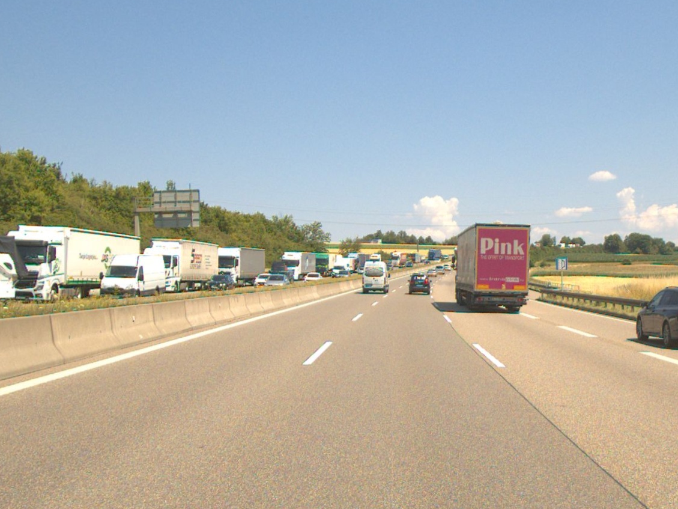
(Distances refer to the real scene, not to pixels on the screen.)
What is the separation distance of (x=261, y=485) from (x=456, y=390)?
6759 mm

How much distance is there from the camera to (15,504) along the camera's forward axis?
6.61m

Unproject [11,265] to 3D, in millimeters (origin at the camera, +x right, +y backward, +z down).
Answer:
(-11964, -36561, 397)

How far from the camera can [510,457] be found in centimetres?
846

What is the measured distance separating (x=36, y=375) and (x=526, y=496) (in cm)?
1024

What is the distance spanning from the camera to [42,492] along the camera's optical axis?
7.00 metres

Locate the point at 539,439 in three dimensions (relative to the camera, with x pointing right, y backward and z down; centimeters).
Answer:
(197, -940, 174)

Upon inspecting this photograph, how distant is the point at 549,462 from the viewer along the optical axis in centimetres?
829

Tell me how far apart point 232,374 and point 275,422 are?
209 inches

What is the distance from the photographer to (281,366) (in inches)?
663

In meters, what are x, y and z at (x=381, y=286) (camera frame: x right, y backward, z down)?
(3.46, -78.35, 2.47)

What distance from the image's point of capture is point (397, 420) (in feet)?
34.4

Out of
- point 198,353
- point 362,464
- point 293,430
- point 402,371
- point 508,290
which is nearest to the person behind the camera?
point 362,464

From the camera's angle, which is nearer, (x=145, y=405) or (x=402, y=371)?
(x=145, y=405)

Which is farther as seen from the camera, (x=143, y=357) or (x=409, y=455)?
(x=143, y=357)

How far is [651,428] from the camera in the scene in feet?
33.1

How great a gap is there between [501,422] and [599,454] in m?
2.07

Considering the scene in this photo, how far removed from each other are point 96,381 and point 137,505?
26.2 feet

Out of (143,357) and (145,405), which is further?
(143,357)

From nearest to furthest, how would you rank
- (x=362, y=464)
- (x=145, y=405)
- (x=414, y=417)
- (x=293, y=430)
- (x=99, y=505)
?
(x=99, y=505)
(x=362, y=464)
(x=293, y=430)
(x=414, y=417)
(x=145, y=405)

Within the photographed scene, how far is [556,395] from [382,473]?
5984 millimetres

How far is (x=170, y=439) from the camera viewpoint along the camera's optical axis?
9.45m

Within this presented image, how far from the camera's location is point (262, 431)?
977 cm
